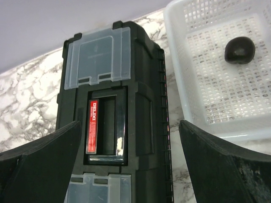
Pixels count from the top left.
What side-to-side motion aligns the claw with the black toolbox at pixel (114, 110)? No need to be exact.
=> 3 cm left.
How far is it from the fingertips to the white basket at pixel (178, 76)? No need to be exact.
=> 24 cm.
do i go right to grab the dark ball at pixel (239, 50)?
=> Yes.
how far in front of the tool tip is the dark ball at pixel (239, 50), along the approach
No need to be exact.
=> 24 cm.
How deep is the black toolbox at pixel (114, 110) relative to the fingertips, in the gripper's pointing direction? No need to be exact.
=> 9 cm.
